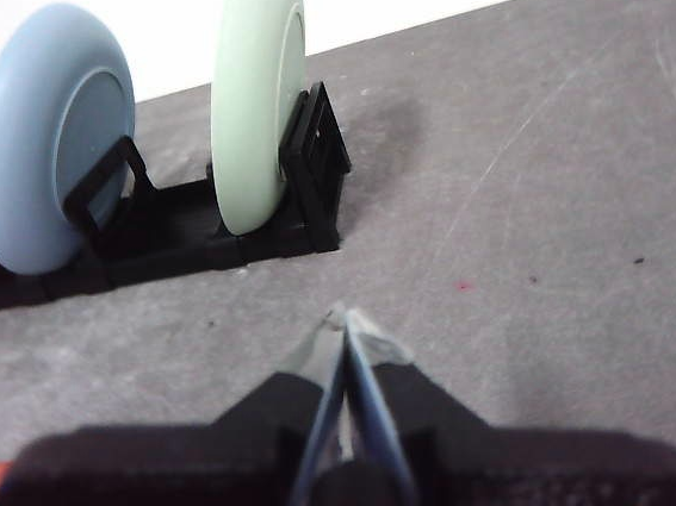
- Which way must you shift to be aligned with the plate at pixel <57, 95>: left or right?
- Left.
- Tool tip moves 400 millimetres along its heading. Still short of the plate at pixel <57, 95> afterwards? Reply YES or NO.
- NO.
